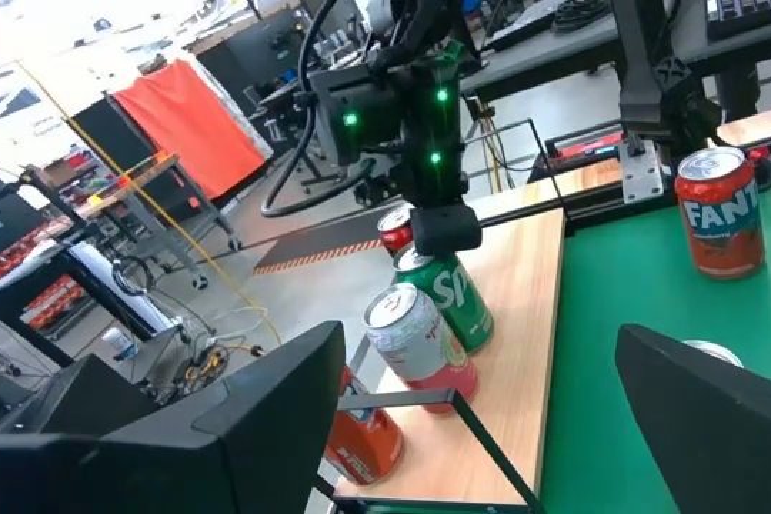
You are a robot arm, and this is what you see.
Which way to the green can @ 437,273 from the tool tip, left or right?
Left.
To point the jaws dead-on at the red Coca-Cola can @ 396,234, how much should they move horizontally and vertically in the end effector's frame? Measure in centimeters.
Left 6.1 cm, down 9.7 cm.
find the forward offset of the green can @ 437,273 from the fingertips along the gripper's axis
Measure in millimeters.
309 mm.
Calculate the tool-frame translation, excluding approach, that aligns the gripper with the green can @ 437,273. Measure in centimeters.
Left 1.3 cm, down 10.4 cm.
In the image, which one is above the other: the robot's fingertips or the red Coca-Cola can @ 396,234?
The red Coca-Cola can @ 396,234.
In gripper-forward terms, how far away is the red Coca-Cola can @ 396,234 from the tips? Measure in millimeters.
410 mm.
